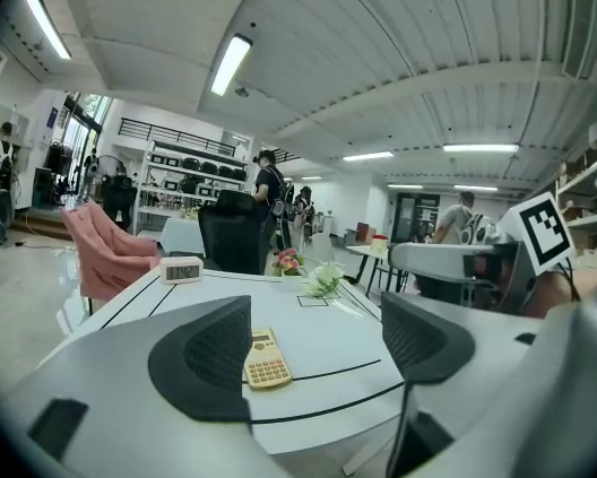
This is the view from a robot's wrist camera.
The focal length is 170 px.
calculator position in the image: (262, 359)
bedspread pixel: Bedspread not visible
